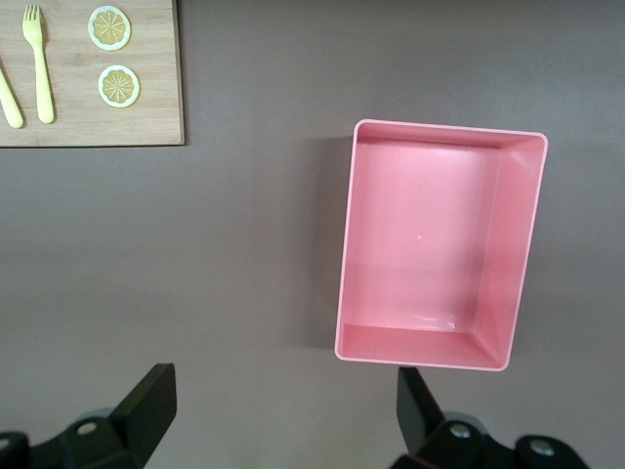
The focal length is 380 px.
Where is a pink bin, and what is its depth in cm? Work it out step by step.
Position in the image: (443, 197)
Edges: (344, 237), (527, 254)
Apparent size = √((527 − 344)² + (254 − 237)²) = 184 px
Physical size ≈ 25.5 cm
Depth = focal length × physical size ÷ apparent size = 380 × 25.5 ÷ 184 = 52.7 cm
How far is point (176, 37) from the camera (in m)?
0.540
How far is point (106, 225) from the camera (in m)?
0.600
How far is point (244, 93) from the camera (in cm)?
56.1
